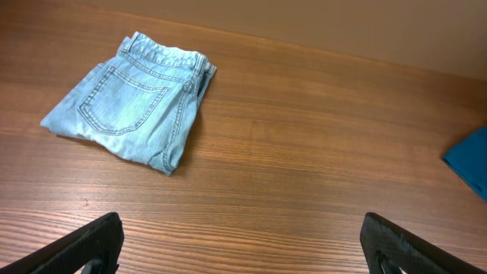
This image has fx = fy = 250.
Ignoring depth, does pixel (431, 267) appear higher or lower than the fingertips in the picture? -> lower
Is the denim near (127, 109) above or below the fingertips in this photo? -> above
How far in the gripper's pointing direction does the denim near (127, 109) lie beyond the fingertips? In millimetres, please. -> approx. 347 mm
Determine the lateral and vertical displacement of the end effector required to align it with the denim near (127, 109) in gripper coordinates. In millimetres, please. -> left: 210 mm and down: 78 mm
